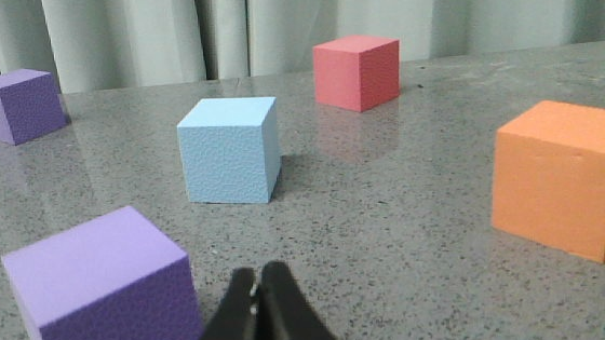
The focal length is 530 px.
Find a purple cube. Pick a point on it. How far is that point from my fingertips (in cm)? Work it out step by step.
Where the fingertips would meet: pixel (269, 306), depth ≈ 11.7 cm
Purple cube: pixel (19, 108), depth ≈ 53.6 cm
Forward = object depth - fingertip depth = 53.6 - 11.7 = 41.9 cm
Right of the fingertips ≈ -23.9 cm
Down from the fingertips ≈ -8.4 cm
Distance = √(forward² + right² + down²) = √(41.9² + (-23.9)² + (-8.4)²) = 49.0 cm
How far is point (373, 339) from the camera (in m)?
0.246
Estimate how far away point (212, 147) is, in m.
0.366
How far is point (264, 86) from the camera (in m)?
0.641
